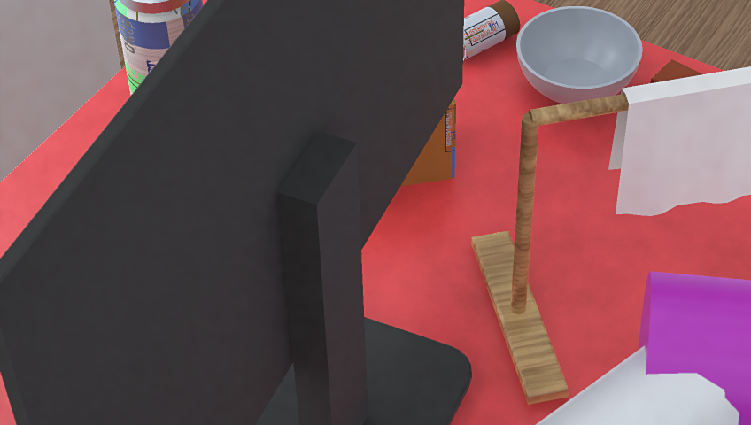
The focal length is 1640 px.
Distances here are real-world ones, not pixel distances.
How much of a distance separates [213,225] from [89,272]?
0.428ft

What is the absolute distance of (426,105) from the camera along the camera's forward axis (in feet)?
3.85

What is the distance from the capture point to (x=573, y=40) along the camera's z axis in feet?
4.70

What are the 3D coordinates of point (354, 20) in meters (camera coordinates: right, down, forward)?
(-0.012, -0.115, 0.985)

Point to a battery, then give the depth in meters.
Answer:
[489, 27], 1.426 meters

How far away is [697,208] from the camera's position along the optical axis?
1312mm

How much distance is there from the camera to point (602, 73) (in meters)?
1.42

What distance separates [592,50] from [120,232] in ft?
2.43

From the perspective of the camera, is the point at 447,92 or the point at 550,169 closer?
the point at 447,92

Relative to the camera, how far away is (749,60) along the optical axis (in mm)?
2491

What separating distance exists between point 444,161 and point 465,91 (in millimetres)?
111

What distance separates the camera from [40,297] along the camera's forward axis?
71.9 cm

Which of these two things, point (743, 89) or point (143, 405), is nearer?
point (143, 405)

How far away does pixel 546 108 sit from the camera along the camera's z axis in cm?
108.5

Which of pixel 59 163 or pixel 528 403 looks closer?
pixel 528 403

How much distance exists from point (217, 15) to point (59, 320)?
0.17 meters

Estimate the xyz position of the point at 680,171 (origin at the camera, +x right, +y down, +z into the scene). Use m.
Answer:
(0.212, -0.029, 1.142)

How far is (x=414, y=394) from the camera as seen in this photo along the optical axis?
1.18 meters
